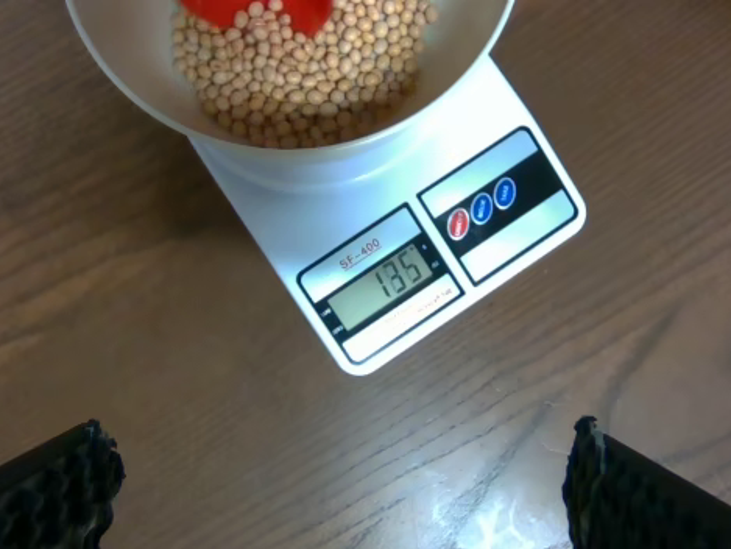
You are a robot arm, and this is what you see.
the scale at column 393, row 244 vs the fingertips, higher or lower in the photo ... higher
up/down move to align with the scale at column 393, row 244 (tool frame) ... 2.2 centimetres down
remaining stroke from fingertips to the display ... 15.6 centimetres
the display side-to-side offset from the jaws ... 2.0 centimetres right
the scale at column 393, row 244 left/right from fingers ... 2.4 centimetres right
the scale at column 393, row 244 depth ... 25.3 centimetres
